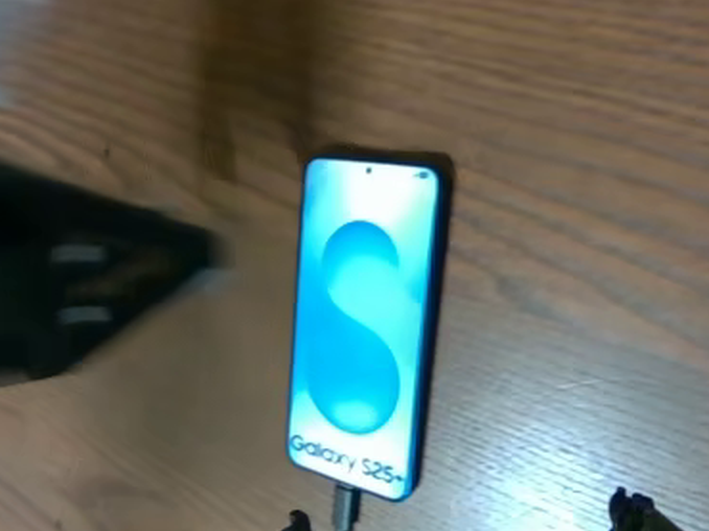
The actual length of the phone is close to one hundred sixty millimetres.
The estimated depth of the phone from the camera is two hundred seventy-eight millimetres.
